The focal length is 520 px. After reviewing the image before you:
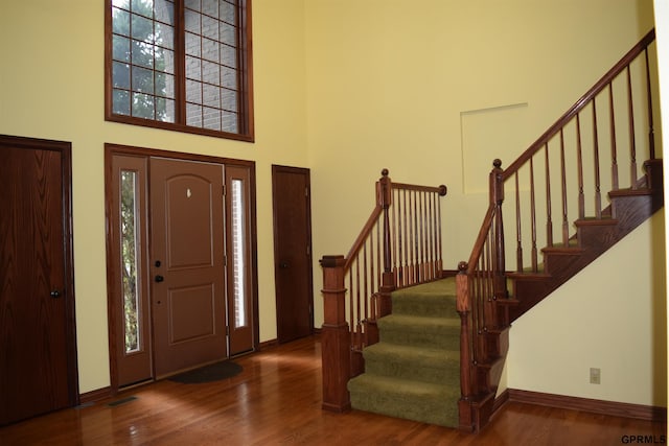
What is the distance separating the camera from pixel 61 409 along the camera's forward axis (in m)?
4.09

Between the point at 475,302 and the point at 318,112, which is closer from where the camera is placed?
the point at 475,302

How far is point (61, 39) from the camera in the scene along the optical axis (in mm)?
4191

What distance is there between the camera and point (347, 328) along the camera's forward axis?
12.9 ft

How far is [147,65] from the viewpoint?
4.96 meters

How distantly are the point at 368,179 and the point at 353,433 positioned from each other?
135 inches

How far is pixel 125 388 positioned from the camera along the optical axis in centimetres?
456

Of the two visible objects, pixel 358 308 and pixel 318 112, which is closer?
pixel 358 308

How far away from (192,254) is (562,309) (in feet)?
11.1

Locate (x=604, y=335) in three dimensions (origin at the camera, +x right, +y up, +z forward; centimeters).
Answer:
(193, -81, 373)

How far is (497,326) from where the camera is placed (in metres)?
3.92

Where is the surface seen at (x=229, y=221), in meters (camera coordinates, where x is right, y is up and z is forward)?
(-1.13, 0.01, 5.61)

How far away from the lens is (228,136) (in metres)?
5.58

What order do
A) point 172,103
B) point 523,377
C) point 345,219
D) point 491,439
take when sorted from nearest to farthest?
point 491,439
point 523,377
point 172,103
point 345,219

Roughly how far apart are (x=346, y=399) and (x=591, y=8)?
4135 millimetres

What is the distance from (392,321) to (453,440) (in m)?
1.13

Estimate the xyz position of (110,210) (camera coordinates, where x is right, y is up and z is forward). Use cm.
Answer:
(-191, 11, 446)

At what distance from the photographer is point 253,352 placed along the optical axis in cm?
579

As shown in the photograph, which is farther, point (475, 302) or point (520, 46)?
point (520, 46)

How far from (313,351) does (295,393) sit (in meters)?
1.43

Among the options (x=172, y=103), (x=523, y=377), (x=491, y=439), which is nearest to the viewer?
(x=491, y=439)

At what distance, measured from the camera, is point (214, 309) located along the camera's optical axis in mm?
5414

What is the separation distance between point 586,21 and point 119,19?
4.30 metres
